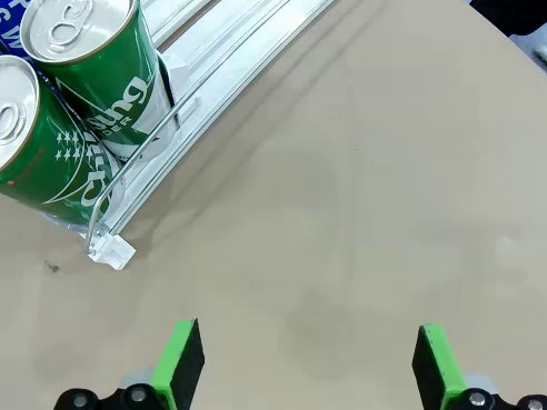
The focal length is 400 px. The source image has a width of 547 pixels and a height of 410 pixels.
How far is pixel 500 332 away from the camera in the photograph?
26.7 cm

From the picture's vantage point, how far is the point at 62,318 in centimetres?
24.6

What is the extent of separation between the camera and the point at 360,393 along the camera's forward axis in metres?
0.252

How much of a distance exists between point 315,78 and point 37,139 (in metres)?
0.212

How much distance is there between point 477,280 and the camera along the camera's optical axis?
27.4cm

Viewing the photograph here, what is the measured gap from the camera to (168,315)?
0.831 feet

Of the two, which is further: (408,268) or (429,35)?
(429,35)

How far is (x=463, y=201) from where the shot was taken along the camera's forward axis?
28.4 centimetres

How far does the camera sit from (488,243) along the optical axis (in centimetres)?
28.0

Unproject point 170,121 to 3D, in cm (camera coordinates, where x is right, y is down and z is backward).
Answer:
(-6.6, -5.3, -24.5)

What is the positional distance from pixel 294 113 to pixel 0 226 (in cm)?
23.8

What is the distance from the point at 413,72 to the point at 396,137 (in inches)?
2.46

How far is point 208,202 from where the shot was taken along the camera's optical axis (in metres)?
0.269

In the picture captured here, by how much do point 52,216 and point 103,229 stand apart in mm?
49

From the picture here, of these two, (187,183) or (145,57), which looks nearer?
(145,57)

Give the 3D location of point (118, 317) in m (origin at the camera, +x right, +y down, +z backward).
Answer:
(-0.106, 0.075, -0.250)

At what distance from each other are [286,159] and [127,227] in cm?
12.0

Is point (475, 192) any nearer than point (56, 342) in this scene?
No

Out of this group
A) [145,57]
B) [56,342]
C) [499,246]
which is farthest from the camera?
[499,246]

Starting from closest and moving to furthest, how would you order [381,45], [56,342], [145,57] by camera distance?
[145,57] → [56,342] → [381,45]

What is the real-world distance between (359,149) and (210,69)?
12.4cm

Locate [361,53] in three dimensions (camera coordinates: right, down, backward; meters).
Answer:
(0.069, -0.122, -0.300)

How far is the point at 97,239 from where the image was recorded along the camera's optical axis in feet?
0.796
